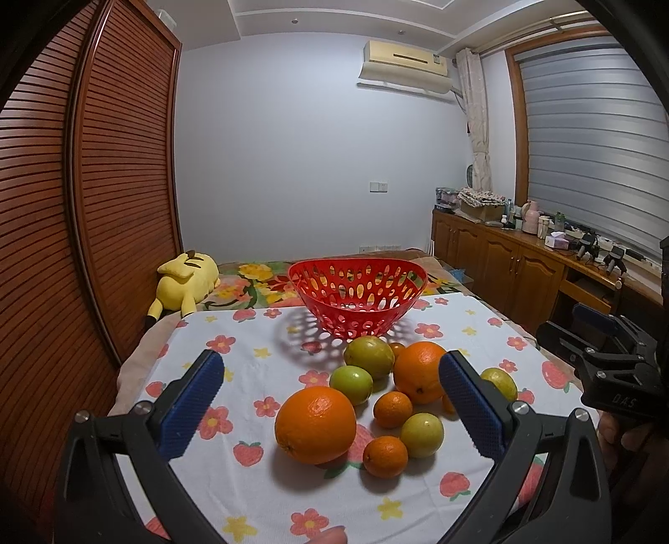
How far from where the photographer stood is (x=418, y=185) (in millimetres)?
2283

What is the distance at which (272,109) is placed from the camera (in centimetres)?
182.1

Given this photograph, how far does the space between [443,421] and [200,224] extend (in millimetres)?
2363

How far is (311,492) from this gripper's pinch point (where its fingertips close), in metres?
0.184

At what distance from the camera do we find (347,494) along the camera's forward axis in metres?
0.184

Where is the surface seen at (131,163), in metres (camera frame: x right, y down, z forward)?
(-0.779, -0.444, 0.689)

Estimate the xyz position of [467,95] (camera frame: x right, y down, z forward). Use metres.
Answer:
(1.252, -1.699, 1.693)

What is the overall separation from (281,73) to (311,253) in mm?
1732

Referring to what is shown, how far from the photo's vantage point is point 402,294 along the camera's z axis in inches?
19.25

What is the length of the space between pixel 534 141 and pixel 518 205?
587 mm

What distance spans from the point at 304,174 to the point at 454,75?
191.6 centimetres

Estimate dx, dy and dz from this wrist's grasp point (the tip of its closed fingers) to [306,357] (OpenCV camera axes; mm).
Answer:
(-41, 90, 259)

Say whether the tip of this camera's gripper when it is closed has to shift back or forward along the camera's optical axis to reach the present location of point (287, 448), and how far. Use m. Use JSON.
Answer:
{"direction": "forward", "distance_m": 0.066}

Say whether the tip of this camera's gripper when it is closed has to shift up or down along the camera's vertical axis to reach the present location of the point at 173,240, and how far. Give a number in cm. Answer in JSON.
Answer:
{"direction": "up", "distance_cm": 23.2}

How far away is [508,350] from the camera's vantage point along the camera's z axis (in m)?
0.374

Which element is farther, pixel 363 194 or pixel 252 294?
pixel 363 194

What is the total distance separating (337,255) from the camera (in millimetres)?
2423

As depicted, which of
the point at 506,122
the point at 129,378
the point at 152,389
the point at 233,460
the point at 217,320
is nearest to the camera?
the point at 233,460

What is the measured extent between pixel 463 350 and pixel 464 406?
1.198 feet

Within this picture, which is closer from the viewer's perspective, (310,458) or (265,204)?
(310,458)

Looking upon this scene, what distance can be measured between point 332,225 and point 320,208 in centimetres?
19.8

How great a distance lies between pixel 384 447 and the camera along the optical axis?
198mm

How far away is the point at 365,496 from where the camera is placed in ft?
0.594

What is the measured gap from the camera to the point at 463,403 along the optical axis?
81 mm

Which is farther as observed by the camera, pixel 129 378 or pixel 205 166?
pixel 205 166

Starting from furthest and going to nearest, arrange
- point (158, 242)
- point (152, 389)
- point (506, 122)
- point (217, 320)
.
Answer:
point (506, 122) → point (158, 242) → point (217, 320) → point (152, 389)

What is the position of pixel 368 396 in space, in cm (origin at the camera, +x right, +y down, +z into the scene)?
(4.2, 14.3, 28.6)
